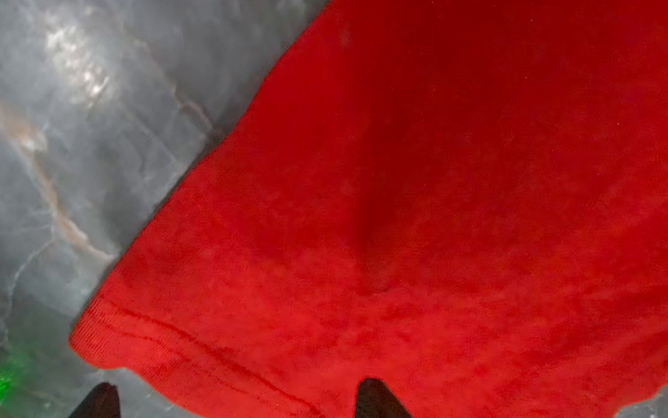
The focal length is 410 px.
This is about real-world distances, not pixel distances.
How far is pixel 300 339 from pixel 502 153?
0.243 ft

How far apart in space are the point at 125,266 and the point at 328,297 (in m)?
0.058

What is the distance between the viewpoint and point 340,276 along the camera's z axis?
0.120 meters

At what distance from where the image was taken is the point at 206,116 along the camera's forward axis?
89mm

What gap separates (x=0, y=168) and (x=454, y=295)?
0.127 m

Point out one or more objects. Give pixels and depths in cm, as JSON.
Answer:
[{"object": "sleeve hem", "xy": [225, 385], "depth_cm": 13.3}]

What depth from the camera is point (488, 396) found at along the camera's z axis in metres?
0.159

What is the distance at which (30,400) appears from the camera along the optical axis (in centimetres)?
11.8

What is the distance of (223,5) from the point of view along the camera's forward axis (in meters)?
0.078

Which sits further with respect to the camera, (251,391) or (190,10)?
(251,391)

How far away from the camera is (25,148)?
80 mm

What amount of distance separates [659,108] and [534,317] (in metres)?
0.062

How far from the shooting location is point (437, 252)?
0.123 m

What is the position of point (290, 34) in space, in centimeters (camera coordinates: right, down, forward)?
(-1.0, -3.5, 8.5)

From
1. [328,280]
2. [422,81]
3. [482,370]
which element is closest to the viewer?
[422,81]

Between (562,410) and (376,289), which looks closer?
(376,289)

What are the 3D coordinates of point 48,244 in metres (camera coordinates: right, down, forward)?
(-0.075, 0.009, 0.093)

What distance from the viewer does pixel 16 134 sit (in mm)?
78
